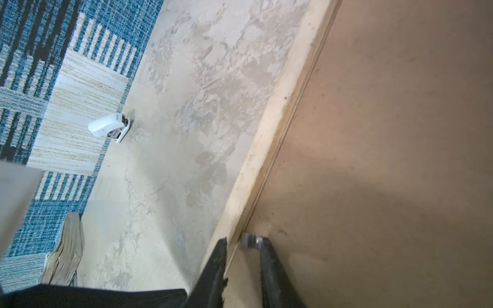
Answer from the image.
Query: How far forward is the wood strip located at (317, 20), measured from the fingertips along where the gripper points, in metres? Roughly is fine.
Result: 0.07
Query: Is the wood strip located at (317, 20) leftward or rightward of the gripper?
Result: right
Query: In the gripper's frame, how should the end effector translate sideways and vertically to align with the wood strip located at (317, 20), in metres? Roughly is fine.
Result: right 0.05; up 0.11
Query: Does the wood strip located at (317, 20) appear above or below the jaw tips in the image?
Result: above
